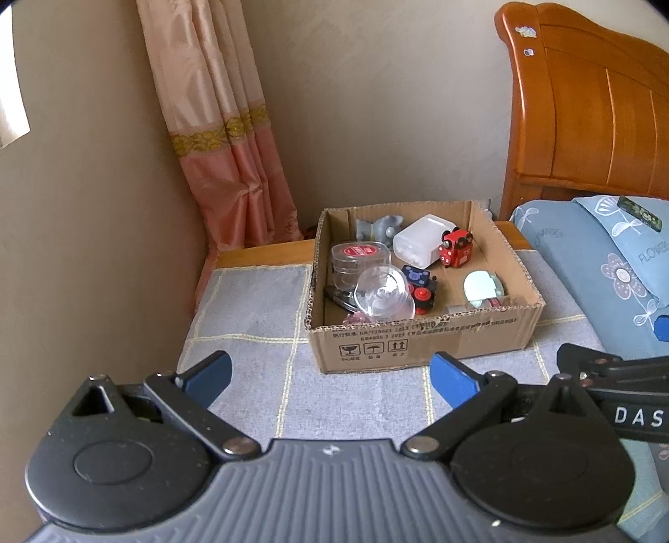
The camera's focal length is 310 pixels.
Looking at the spot at (305, 112) and the spot at (575, 243), the camera sits closer to the spot at (575, 243).
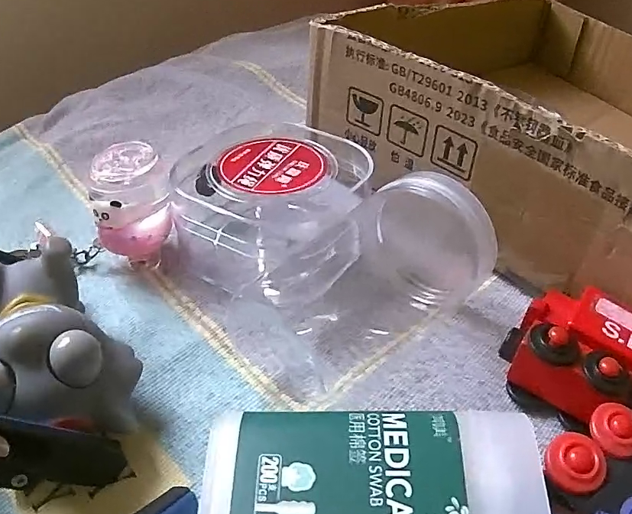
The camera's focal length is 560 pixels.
Looking at the spot at (190, 460) and the spot at (142, 306), the camera sits closer to the spot at (190, 460).
